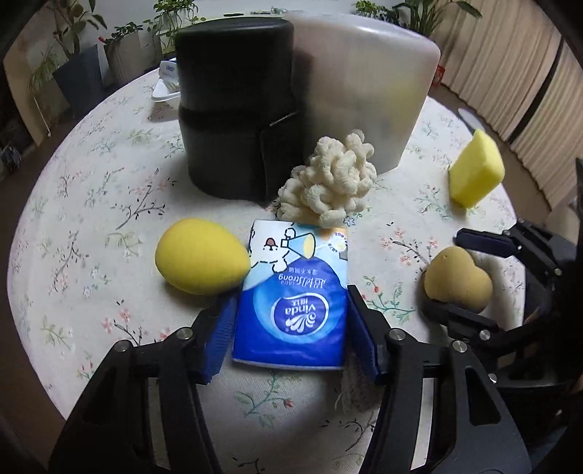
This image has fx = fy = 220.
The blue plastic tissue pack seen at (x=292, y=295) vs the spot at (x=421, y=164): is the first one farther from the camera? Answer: No.
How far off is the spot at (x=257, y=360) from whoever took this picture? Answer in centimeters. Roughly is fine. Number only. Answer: 9
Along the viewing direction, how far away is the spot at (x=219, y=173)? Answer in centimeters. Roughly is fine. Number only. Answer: 14
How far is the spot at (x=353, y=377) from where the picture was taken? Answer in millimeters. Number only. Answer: 104
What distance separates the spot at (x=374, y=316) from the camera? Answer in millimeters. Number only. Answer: 87
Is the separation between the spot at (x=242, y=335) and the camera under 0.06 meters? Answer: No.
